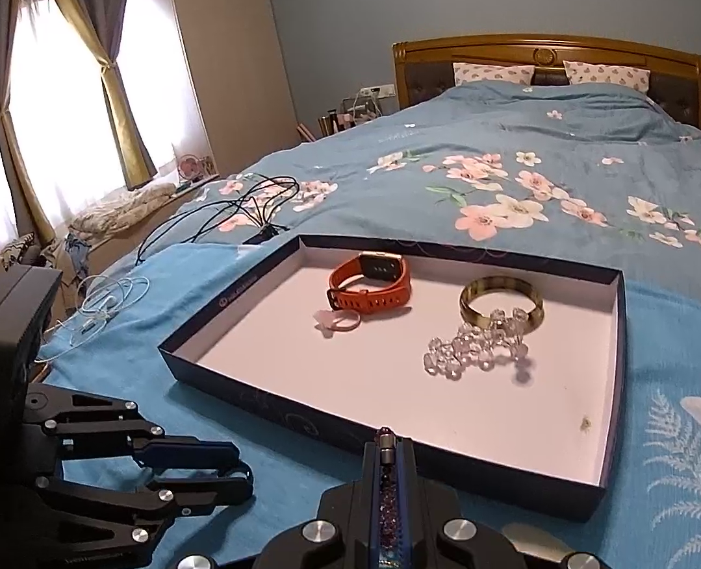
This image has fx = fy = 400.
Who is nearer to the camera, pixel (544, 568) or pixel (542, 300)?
pixel (544, 568)
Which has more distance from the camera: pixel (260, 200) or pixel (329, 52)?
pixel (329, 52)
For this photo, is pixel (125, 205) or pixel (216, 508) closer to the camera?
pixel (216, 508)
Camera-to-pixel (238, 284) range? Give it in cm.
34.2
